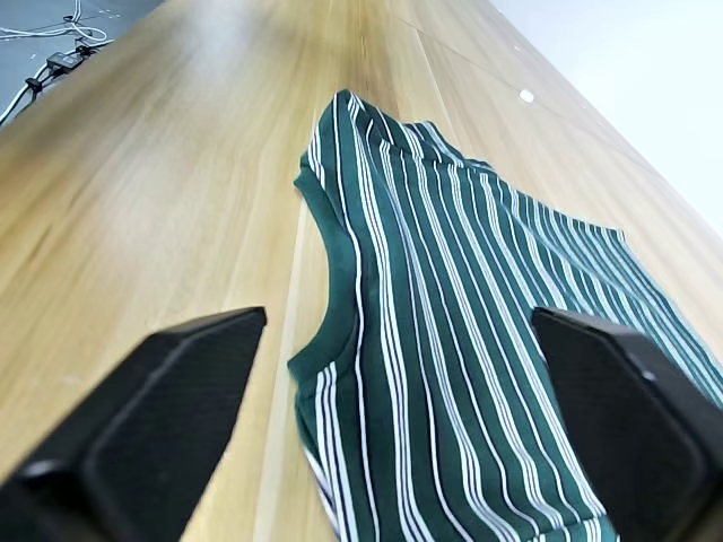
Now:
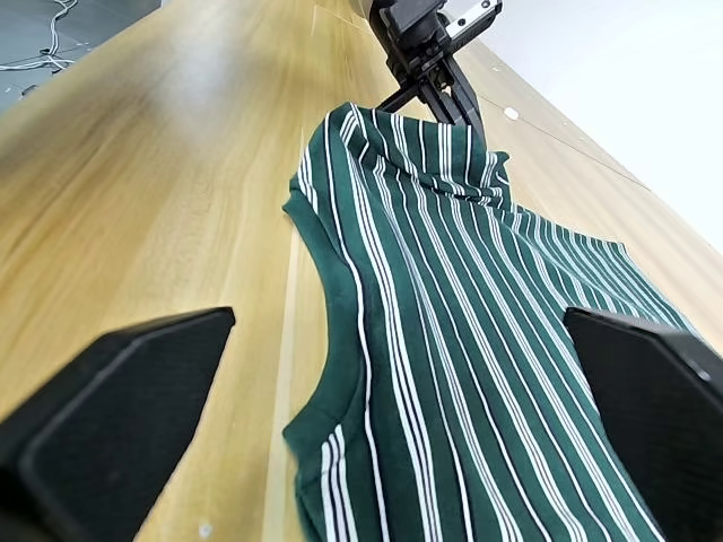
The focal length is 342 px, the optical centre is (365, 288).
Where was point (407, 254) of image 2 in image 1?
[404, 229]
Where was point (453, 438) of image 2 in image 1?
[429, 383]
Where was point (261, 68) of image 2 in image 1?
[279, 47]
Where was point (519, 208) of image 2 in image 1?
[518, 192]
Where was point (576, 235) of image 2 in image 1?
[575, 221]
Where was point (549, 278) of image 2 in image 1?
[540, 259]
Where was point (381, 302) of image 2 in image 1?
[377, 270]
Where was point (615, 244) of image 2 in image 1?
[614, 231]
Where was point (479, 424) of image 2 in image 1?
[454, 375]
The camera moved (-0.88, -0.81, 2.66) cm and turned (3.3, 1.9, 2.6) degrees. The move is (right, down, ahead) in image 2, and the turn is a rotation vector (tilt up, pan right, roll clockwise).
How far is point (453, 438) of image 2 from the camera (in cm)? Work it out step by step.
Match in image 1: (429, 383)
Lens distortion: small
With the camera's turn undone = (429, 383) rotated by (-3.3, -1.9, -2.6) degrees = (423, 401)
Disparity in y = 401 − 438 = -37 px
Pixels from centre = 401 − 288 = 113 px
Depth = (focal length × move down − pixels from centre × move ahead) / disparity = (342 × (-0.81) − 113 × 2.66) / (-37) = (-277.02 − 300.58) / (-37) = -577.6 / (-37) = 15.6 cm
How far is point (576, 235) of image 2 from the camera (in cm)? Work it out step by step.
Match in image 1: (575, 221)
Lens distortion: small
With the camera's turn undone = (575, 221) rotated by (-3.3, -1.9, -2.6) degrees = (555, 233)
Disparity in x = 555 − 576 = -21 px
Pixels from centre = 555 − 365 = 190 px
Depth = (focal length × move right − pixels from centre × move ahead) / disparity = (342 × (-0.88) − 190 × 2.66) / (-21) = (-300.96 − 505.4) / (-21) = -806.36 / (-21) = 38.4 cm
